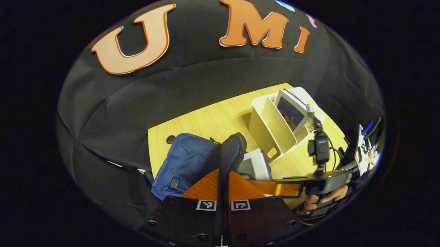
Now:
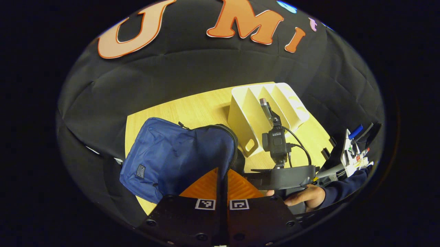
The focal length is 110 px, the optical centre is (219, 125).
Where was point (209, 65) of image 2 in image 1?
[226, 74]
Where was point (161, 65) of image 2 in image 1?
[177, 78]
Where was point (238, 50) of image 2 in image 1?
[251, 57]
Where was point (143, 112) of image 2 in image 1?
[163, 125]
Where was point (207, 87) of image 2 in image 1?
[225, 96]
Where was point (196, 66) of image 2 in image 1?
[213, 76]
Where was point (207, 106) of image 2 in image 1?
[226, 116]
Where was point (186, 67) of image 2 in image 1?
[203, 78]
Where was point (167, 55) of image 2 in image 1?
[183, 67]
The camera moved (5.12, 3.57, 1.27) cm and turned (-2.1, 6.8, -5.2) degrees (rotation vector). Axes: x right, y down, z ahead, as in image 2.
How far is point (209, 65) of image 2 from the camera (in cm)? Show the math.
In image 1: (226, 74)
Lens distortion: too large to triangulate
Depth by eye ≈ 46.2 cm
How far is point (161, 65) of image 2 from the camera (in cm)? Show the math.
In image 1: (177, 78)
Lens distortion: too large to triangulate
Depth by eye ≈ 34.7 cm
